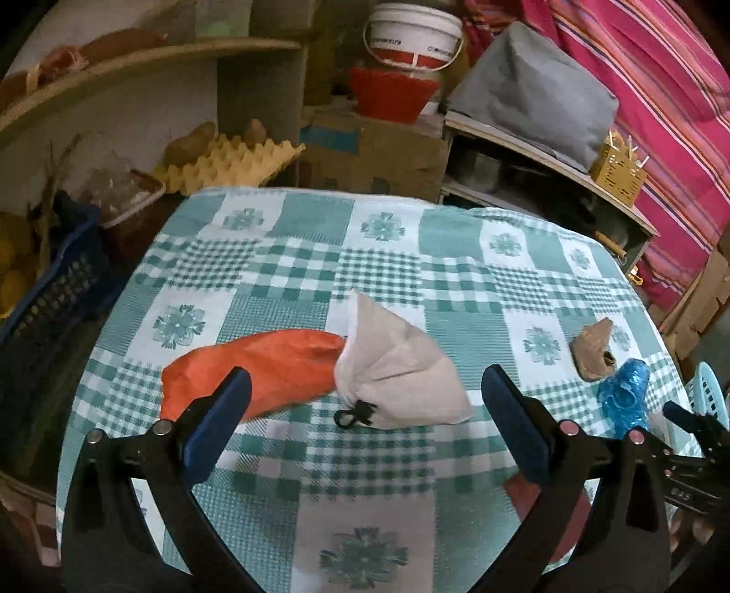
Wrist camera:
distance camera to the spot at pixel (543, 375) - 21 cm
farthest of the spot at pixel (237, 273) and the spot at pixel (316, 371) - the spot at pixel (237, 273)
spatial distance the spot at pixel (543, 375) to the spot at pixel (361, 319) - 17 cm
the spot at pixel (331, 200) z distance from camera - 33 cm
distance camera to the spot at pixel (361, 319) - 19 cm
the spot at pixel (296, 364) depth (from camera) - 18 cm
